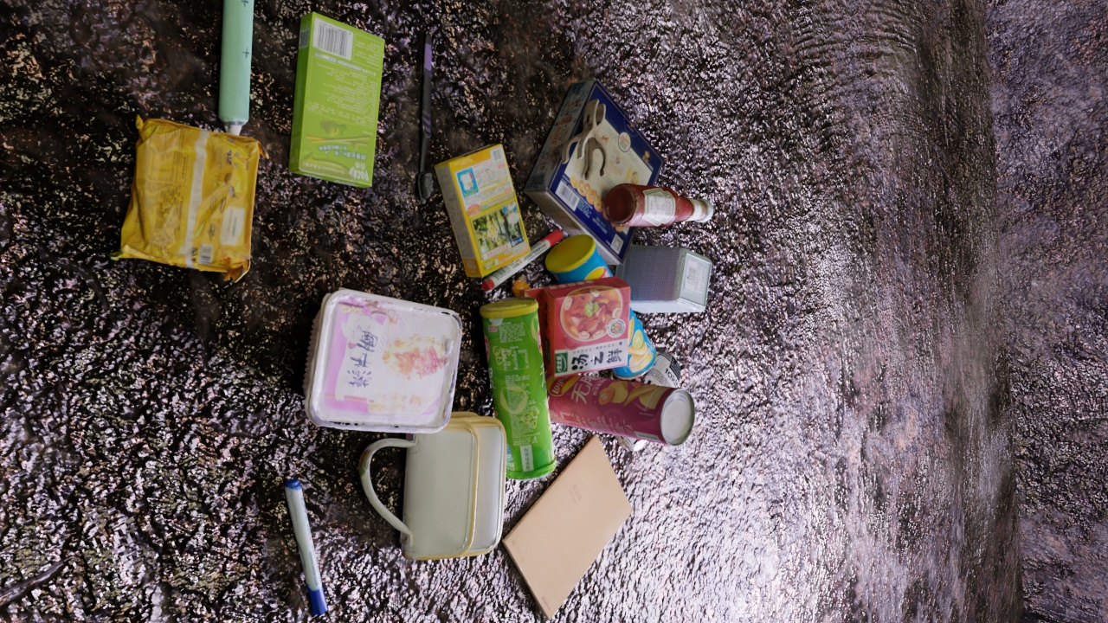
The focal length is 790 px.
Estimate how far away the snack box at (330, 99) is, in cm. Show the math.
Opposite edges: (342, 23), (328, 180)
Physical span across the line of sight ≈ 16.0 cm
Apparent span = √((342 − 328)² + (180 − 23)²) = 158 px
Distance = focal length × physical span ÷ apparent span = 790 × 16.0 ÷ 158 = 80.0 cm
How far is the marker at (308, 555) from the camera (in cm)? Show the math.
Opposite edges: (290, 479), (319, 615)
Physical span across the line of sight ≈ 14.1 cm
Apparent span = √((319 − 290)² + (615 − 479)²) = 139 px
Distance = focal length × physical span ÷ apparent span = 790 × 14.1 ÷ 139 = 80.1 cm
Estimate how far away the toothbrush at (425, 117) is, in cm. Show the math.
Opposite edges: (426, 33), (425, 201)
Physical span across the line of sight ≈ 18.8 cm
Apparent span = √((426 − 425)² + (201 − 33)²) = 168 px
Distance = focal length × physical span ÷ apparent span = 790 × 18.8 ÷ 168 = 88.4 cm
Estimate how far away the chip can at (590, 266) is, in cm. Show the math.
Opposite edges: (562, 240), (640, 376)
Physical span across the line of sight ≈ 21.2 cm
Apparent span = √((640 − 562)² + (376 − 240)²) = 157 px
Distance = focal length × physical span ÷ apparent span = 790 × 21.2 ÷ 157 = 106.7 cm
